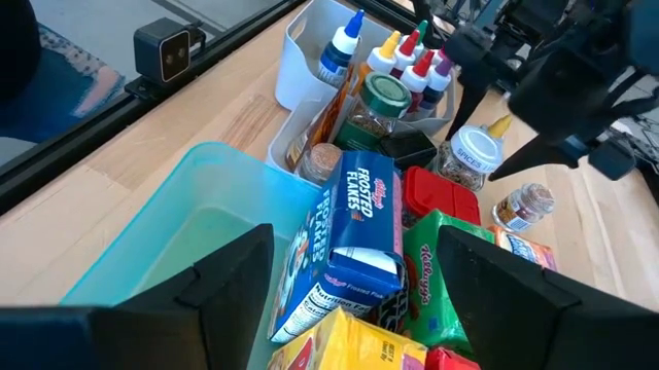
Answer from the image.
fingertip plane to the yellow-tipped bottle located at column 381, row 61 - 25.6 cm
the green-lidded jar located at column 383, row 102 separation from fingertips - 18.3 cm
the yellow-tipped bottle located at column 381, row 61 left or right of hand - Right
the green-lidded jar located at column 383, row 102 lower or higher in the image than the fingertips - Higher
